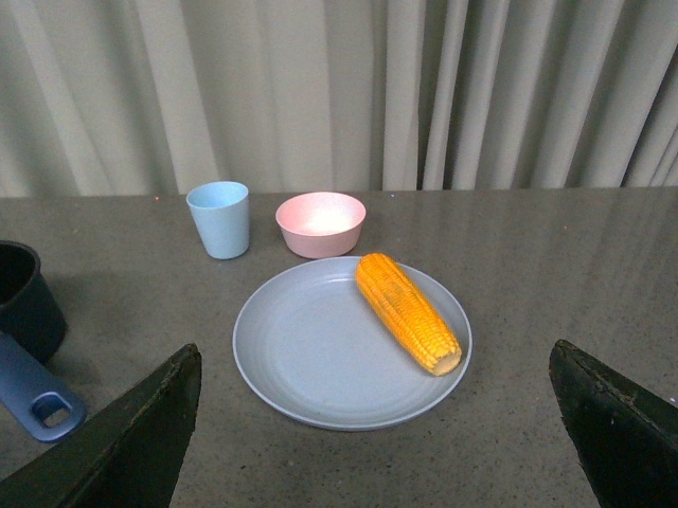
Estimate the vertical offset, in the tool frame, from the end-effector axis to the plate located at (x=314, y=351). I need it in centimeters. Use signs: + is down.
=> 21.3
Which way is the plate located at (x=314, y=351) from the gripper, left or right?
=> left
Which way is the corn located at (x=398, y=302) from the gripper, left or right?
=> right
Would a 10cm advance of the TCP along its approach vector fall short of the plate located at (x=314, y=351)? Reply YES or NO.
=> YES
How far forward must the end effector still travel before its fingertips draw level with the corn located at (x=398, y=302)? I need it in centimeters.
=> 25.4
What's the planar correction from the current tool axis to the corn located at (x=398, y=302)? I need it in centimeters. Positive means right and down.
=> 4.8, 16.9
